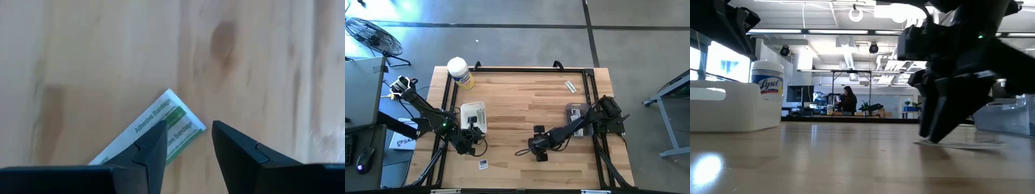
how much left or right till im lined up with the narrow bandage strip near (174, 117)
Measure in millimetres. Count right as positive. -12
